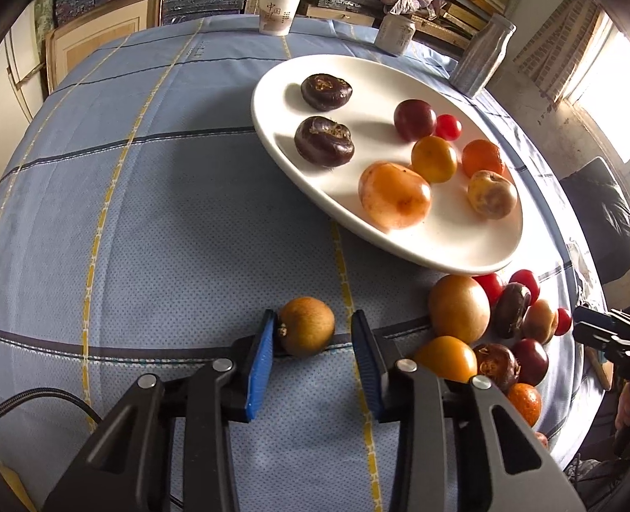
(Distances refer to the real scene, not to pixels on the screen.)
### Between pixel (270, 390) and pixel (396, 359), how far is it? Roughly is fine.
0.07 m

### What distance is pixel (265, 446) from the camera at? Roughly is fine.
0.10 m

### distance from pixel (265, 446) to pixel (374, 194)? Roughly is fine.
0.14 m

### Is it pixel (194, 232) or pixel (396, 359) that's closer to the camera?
pixel (396, 359)

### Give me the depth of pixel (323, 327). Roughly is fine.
0.11 m

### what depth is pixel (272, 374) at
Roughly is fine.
0.12 m

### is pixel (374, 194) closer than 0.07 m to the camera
no

